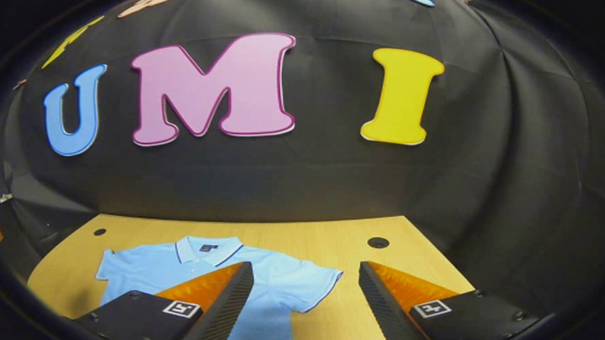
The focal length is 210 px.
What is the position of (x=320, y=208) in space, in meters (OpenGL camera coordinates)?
(0.051, -0.121, -0.564)

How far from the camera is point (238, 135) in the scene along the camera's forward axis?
0.424 m

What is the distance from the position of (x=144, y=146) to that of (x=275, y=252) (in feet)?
1.500

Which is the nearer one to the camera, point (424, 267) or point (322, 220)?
point (424, 267)

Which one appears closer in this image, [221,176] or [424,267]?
[424,267]

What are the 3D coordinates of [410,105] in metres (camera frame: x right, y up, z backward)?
(0.246, 0.177, -0.403)

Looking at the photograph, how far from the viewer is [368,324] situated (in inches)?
8.79

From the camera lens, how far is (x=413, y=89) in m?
0.381

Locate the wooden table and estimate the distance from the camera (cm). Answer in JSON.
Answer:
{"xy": [345, 337], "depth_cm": 20.0}

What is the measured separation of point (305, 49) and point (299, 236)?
1.672 ft

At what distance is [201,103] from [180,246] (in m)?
0.405

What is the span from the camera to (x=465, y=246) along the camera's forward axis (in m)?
0.518

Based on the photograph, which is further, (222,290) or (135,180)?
(135,180)

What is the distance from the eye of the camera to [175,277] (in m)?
0.316

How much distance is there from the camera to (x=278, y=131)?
0.428 metres

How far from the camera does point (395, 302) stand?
0.240ft

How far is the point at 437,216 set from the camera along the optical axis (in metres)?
0.557

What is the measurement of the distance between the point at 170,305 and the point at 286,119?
405mm
